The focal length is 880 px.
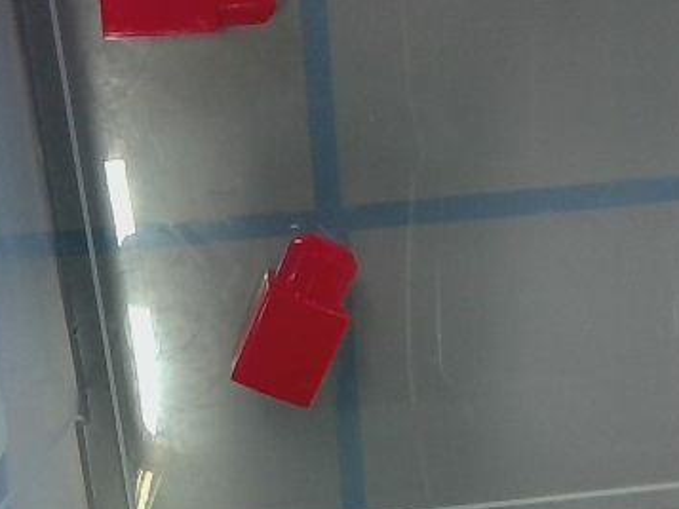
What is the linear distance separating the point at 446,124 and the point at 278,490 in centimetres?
16.0

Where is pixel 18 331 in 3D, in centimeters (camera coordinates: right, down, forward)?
(-10.8, 2.6, 28.9)

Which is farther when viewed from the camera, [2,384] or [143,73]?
[143,73]

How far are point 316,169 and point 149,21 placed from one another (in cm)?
8.7

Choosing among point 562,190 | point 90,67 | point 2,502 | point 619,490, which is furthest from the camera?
point 619,490

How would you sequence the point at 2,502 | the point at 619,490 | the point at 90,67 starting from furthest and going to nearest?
the point at 619,490 → the point at 90,67 → the point at 2,502

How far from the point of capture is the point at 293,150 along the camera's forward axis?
331 millimetres

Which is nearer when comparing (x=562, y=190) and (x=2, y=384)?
(x=2, y=384)

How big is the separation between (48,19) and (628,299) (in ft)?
0.800

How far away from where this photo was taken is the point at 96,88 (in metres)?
0.317

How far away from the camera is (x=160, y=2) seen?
27.8 centimetres

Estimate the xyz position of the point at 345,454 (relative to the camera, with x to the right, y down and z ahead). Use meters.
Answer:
(0.002, 0.081, 0.358)

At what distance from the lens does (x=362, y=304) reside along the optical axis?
1.136 ft

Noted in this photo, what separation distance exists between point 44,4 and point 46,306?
11.0 cm

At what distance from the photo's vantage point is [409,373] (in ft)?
1.161

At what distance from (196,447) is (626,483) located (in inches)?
6.93

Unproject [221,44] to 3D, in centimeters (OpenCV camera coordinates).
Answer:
(-4.3, -7.7, 31.9)

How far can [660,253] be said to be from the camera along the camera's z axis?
0.354 m

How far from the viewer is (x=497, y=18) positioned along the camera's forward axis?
329mm

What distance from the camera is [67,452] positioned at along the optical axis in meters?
0.330

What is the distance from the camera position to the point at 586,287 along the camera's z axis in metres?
0.354

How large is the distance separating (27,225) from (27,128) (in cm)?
3.7
